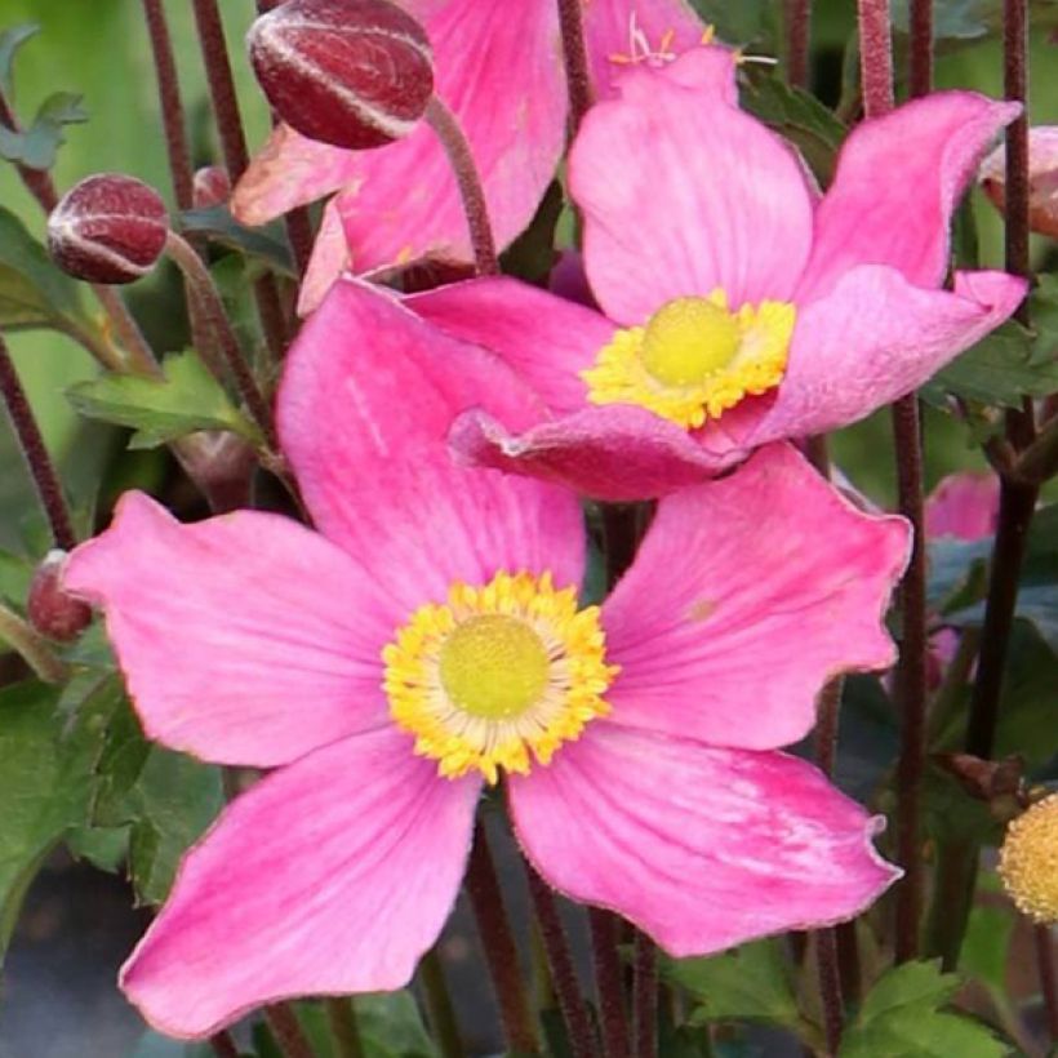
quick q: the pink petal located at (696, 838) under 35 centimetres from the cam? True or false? True
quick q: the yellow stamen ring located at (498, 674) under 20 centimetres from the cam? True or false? False
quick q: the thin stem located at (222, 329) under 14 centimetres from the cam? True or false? False
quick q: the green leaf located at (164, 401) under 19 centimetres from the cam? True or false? False
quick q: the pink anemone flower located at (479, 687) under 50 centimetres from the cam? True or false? True
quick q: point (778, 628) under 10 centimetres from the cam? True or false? False
